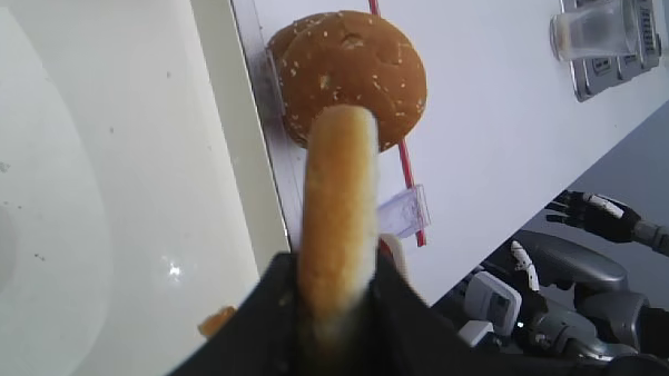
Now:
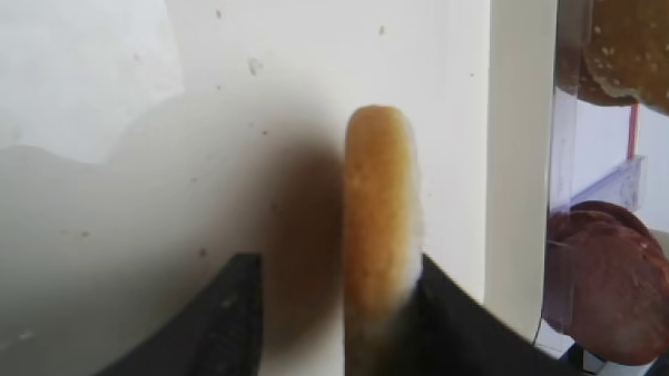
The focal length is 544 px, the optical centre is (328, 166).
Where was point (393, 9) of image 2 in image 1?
[119, 115]
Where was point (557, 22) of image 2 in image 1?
[257, 104]
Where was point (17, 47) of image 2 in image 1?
out of view
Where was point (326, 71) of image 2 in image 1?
[66, 162]
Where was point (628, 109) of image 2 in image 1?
[395, 151]
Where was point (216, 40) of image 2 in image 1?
out of view
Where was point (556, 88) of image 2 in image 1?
[267, 146]
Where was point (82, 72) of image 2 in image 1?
out of view
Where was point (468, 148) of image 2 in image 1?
[218, 198]
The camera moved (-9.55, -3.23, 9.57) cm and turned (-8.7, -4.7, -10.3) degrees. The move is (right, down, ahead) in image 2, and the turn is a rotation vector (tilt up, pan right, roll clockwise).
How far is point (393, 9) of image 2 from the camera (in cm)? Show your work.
Same point in image 1: (119, 115)
Lens distortion: small
Without the rotation = (119, 115) rotated by (8.7, 4.7, 10.3) degrees = (183, 0)
Shift in x = 183 − 393 = -210 px
Pixels from centre = 183 − 328 = -145 px
Depth = (focal length × move right − pixels from centre × move ahead) ÷ shift = (544 × (-9.55) − (-145) × 9.57) ÷ (-210) = (-5195.2 − (-1387.65)) ÷ (-210) = -3807.55 ÷ (-210) = 18.1 cm
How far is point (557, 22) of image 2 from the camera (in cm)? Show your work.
Same point in image 1: (257, 104)
Lens distortion: small
Without the rotation = (257, 104) rotated by (8.7, 4.7, 10.3) degrees = (320, 11)
Shift in x = 320 − 557 = -237 px
Pixels from centre = 320 − 328 = -8 px
Depth = (focal length × move right − pixels from centre × move ahead) ÷ shift = (544 × (-9.55) − (-8) × 9.57) ÷ (-237) = (-5195.2 − (-76.56)) ÷ (-237) = -5118.64 ÷ (-237) = 21.6 cm
